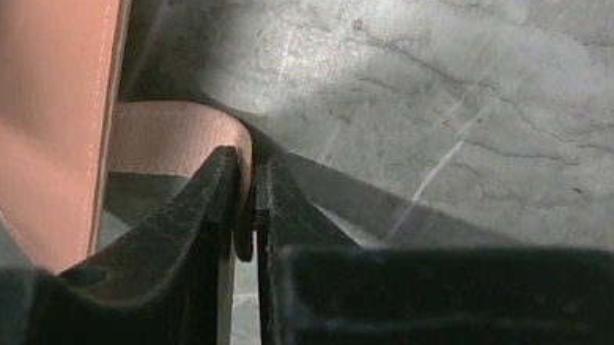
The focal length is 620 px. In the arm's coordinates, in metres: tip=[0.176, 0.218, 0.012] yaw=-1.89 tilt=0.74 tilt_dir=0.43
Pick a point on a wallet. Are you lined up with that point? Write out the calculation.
Wallet: at (48, 128)
Going straight down, the gripper lands at: (269, 152)
Error right in the picture ≈ -0.049 m
Error up in the picture ≈ 0.005 m
Picture right, in the arm's axes = (cos(yaw), sin(yaw)) = (cos(-1.89), sin(-1.89)) = (-0.314, -0.949)
Picture up, in the arm's axes = (-sin(yaw), cos(yaw)) = (0.949, -0.314)
Move = error right * picture right + error up * picture up = -0.049 * (-0.314, -0.949) + 0.005 * (0.949, -0.314) = (0.020, 0.045) m
New position = tip + move = (0.176, 0.218) + (0.020, 0.045) = (0.196, 0.263) m
Length of the move = sqrt(0.020^2 + 0.045^2) = 0.049 m
Lined up (within 0.02 m)? 0.049 >= 0.02, so no
